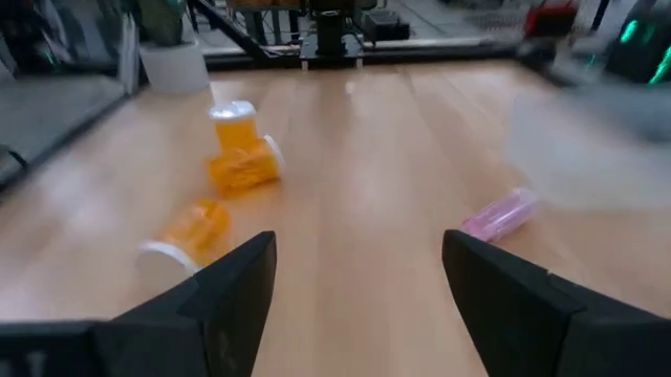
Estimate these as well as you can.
(1) If the pink vial were packed so it is in the same image column as the white cap at (166, 266), would that mean pushing it left?
Solution: yes
(2) With sorted(objs, key=lambda o: -o.x), would the pink vial appear after or before a detection at the image's centre column?
Solution: before
